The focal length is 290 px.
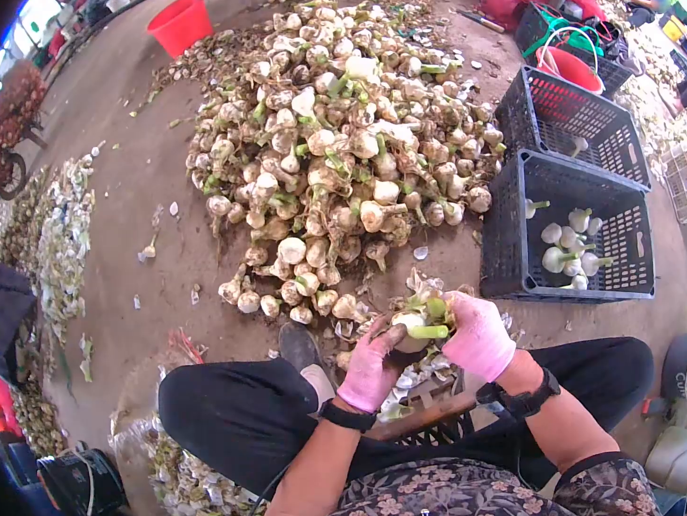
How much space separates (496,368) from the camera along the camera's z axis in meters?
0.276

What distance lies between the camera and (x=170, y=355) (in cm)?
68.5

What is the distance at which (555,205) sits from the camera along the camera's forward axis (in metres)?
0.625

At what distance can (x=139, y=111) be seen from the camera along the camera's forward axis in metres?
0.926

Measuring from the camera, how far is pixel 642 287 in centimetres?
42.0

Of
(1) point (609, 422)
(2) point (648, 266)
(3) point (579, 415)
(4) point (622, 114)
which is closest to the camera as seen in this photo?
(3) point (579, 415)

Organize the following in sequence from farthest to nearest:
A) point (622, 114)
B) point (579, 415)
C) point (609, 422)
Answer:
point (622, 114), point (609, 422), point (579, 415)

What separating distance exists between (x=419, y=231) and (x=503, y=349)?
17.58 inches

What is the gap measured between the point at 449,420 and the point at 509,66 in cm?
117.9

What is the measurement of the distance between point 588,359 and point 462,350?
25.2 centimetres

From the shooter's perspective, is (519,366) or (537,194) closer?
(519,366)

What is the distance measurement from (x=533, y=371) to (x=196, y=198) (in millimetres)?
913

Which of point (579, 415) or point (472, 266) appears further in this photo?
point (472, 266)

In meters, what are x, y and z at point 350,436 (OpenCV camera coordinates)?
(0.000, 0.216, 0.306)

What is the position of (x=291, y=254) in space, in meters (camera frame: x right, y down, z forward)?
(-0.116, -0.008, 0.639)

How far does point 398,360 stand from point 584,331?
0.662m

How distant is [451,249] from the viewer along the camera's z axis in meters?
0.692

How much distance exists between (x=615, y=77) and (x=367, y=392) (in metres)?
1.378

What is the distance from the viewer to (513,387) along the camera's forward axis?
26.5 cm

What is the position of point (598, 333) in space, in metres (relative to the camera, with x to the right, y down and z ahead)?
(0.754, 0.240, 0.597)

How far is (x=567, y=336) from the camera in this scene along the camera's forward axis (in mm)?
605

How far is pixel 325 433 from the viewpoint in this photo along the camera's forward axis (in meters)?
0.299

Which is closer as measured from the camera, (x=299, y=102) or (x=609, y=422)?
(x=609, y=422)
